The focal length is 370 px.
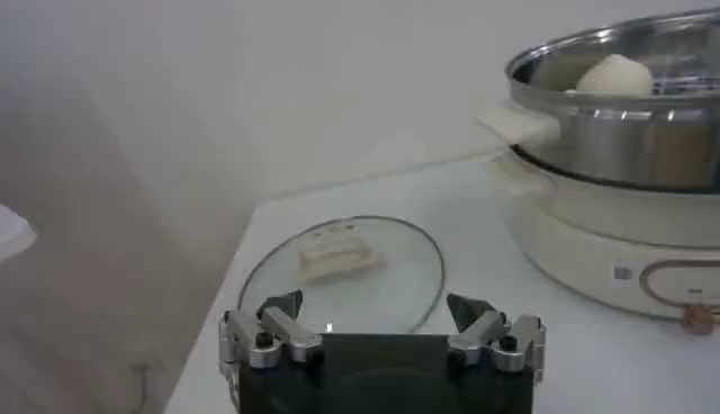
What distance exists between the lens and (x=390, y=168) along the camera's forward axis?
0.735 m

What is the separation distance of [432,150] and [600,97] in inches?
17.19

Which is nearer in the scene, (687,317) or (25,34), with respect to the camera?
(687,317)

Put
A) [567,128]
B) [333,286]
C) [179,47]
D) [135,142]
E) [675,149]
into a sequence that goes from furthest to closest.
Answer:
[135,142] → [179,47] → [333,286] → [567,128] → [675,149]

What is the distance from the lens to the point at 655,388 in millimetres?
303

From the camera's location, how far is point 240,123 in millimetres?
701

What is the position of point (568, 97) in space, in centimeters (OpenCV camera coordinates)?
(17.0, -8.9, 29.7)

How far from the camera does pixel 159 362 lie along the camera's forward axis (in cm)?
109.2

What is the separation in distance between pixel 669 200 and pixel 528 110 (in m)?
0.131

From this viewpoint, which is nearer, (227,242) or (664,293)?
(664,293)

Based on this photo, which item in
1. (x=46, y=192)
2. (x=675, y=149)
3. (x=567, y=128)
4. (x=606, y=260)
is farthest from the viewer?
(x=46, y=192)

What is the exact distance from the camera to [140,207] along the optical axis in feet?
2.654

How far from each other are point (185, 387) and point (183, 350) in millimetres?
742

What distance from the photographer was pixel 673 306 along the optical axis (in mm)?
330

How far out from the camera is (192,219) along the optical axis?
0.821 meters

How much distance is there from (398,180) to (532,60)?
329 mm

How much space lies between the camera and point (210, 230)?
0.833 m

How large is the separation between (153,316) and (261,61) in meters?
0.751

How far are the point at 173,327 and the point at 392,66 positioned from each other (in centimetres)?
88.4

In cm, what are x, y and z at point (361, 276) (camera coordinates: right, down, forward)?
(0.6, 9.3, 50.4)

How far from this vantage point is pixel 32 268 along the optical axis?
91.4 cm

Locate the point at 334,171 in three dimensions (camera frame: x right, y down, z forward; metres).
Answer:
(-0.046, -0.072, 0.745)

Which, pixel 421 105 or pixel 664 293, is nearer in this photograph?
pixel 664 293
